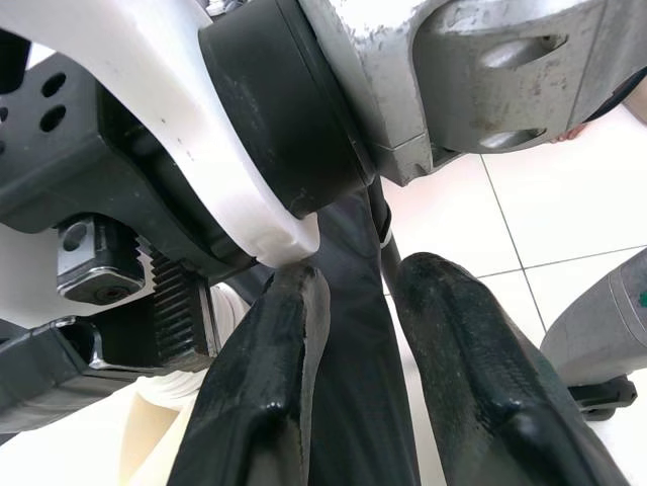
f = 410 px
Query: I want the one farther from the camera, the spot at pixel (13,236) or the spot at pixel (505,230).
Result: the spot at pixel (505,230)
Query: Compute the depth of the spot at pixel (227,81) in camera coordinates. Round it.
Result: roughly 3 in
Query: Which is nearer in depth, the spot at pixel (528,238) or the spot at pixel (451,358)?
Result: the spot at pixel (451,358)
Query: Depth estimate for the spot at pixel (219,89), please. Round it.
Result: roughly 3 in
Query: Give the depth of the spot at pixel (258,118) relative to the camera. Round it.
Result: roughly 3 in
